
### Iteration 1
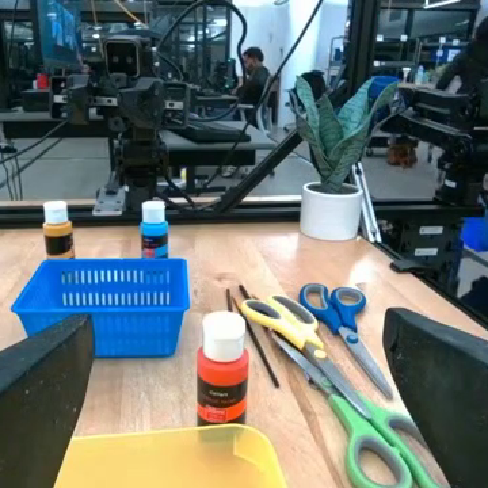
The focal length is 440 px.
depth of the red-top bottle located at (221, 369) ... 27.0 cm.
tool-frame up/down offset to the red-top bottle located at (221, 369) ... Down: 10.7 cm.

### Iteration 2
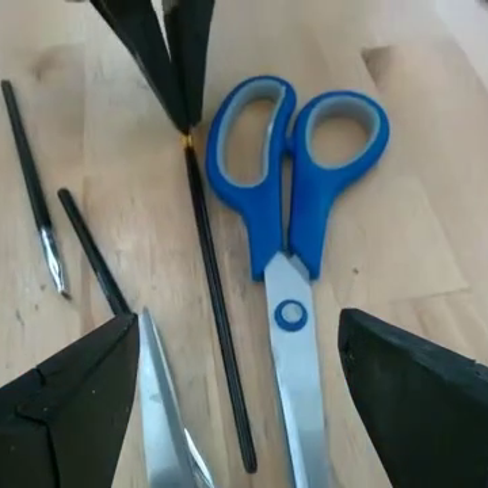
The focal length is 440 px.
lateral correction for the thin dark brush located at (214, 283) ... Left: 0.3 cm.

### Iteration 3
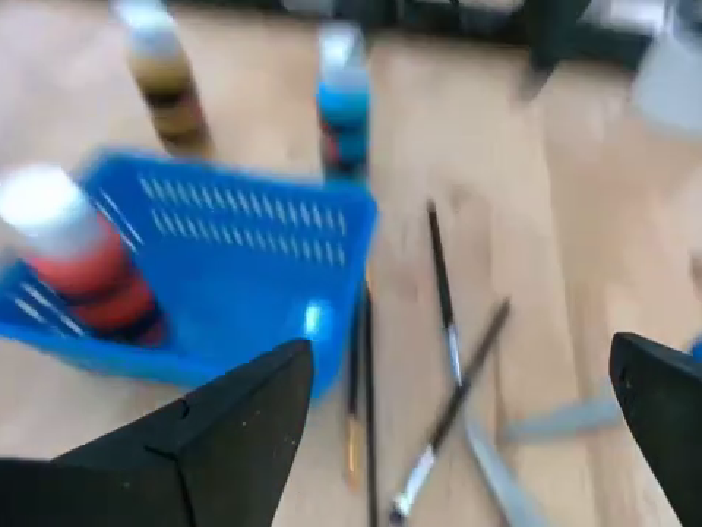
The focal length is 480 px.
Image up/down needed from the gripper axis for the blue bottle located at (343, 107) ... Up.

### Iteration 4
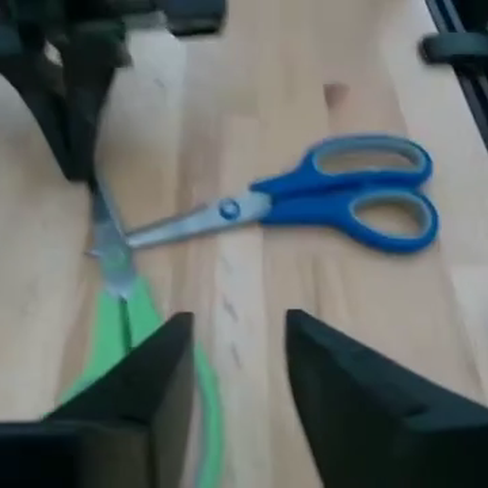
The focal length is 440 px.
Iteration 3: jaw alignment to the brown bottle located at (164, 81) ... Left: 16.6 cm / up: 6.5 cm.

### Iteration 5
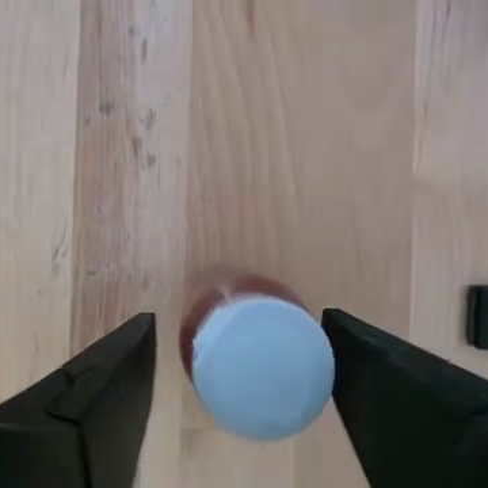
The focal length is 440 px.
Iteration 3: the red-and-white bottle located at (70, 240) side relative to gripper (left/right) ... Left.

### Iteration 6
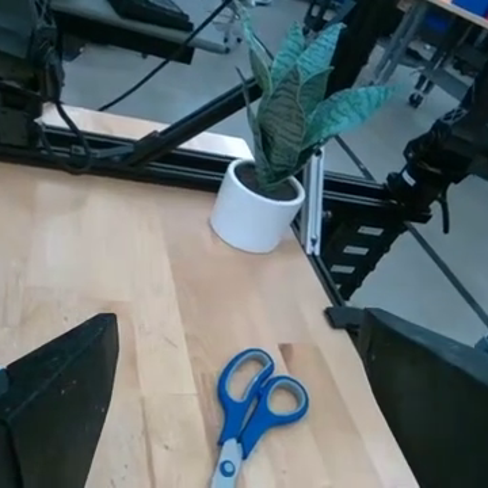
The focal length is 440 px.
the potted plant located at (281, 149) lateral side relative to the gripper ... Right.
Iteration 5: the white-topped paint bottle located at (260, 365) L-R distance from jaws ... Right: 0.3 cm.
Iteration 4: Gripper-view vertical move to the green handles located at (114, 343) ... Down.
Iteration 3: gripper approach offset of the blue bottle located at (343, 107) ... 20.2 cm.
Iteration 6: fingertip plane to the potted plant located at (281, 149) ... 36.6 cm.
